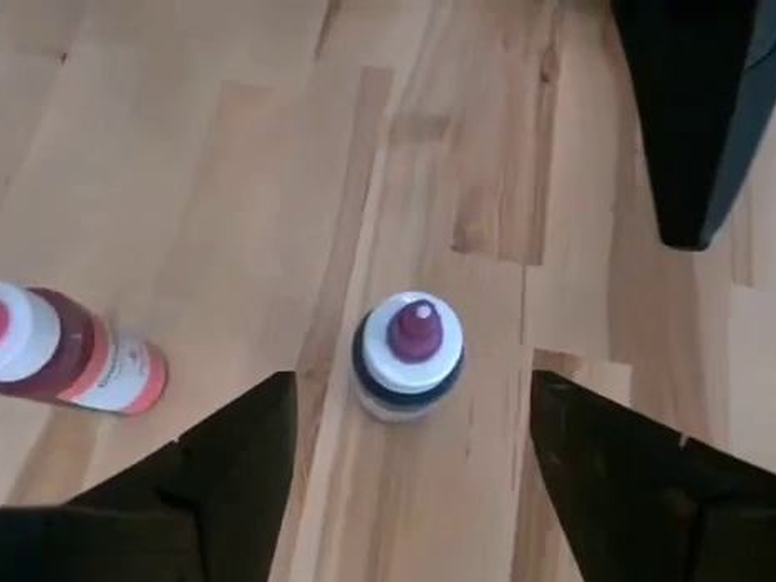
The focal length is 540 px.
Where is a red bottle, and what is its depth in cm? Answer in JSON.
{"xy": [19, 337], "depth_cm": 14.7}
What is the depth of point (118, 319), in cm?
24.7
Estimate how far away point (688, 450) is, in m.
0.07
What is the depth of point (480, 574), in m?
0.21
